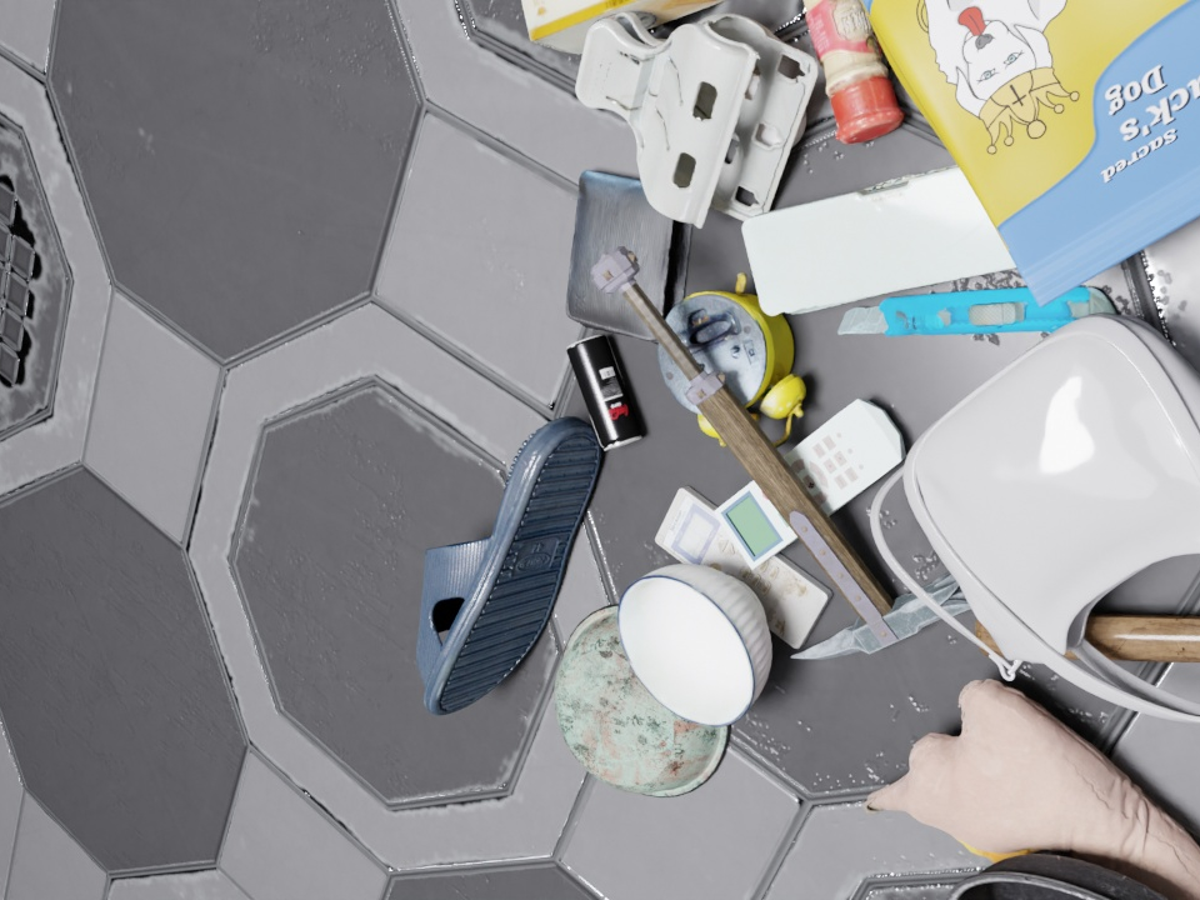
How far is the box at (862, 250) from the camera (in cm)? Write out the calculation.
Edges: (749, 269), (990, 219)
Physical size across the view ≈ 15.1 cm
Size in pixels = √((990 - 749)² + (269 - 219)²) = 246 px
Focal length ≈ 1150 px
Distance from the camera = focal length × physical size / size in pixels = 1150 × 15.1 / 246 = 70.6 cm
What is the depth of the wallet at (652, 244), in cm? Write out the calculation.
Edges: (633, 177), (614, 334)
Physical size across the view ≈ 11.3 cm
Size in pixels = √((633 - 614)² + (334 - 177)²) = 158 px
Distance from the camera = focal length × physical size / size in pixels = 1150 × 11.3 / 158 = 82.2 cm
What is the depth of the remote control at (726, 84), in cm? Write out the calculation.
Edges: (632, 89), (814, 89)
Physical size across the view ≈ 12.1 cm
Size in pixels = 814 - 632 = 182 px
Distance from the camera = focal length × physical size / size in pixels = 1150 × 12.1 / 182 = 76.5 cm
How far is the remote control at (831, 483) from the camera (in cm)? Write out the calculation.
Edges: (732, 537), (893, 421)
Physical size across the view ≈ 13.4 cm
Size in pixels = √((893 - 732)² + (537 - 421)²) = 198 px
Distance from the camera = focal length × physical size / size in pixels = 1150 × 13.4 / 198 = 77.8 cm
